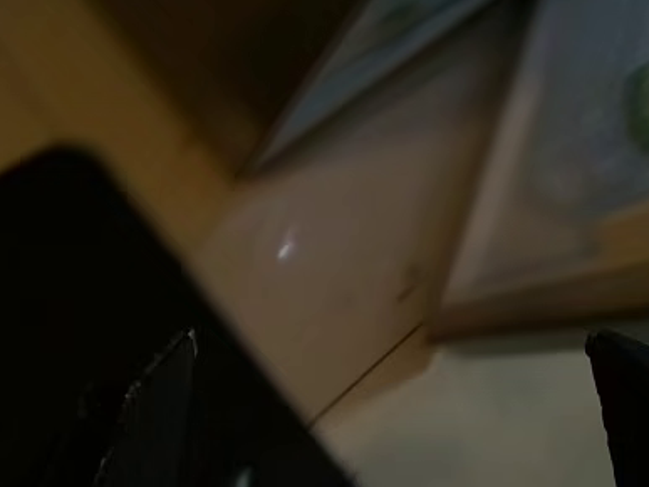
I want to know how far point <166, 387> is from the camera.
About 3.7 in.

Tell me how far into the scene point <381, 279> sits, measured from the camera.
Estimated at 30.5 in.

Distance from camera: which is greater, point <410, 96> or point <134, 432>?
The farther one is point <410, 96>.

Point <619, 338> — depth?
It's about 3.9 in away.

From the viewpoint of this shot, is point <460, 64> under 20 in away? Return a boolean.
false

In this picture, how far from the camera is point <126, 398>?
Roughly 3.3 in from the viewpoint.

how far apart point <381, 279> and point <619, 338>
Best guess: 26.6 in.

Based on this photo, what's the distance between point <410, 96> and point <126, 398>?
Looks like 31.1 in.

